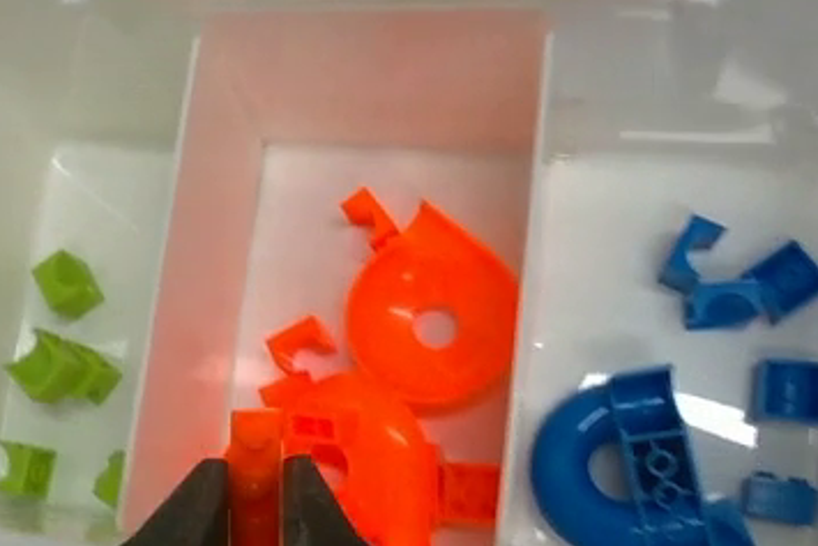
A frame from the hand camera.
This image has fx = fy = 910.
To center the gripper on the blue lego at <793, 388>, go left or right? Right.
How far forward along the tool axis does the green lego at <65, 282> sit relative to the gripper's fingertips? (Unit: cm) 12.4 cm.
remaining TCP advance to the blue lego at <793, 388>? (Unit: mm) 61 mm.
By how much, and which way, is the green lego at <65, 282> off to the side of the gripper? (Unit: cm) Left by 6.5 cm.
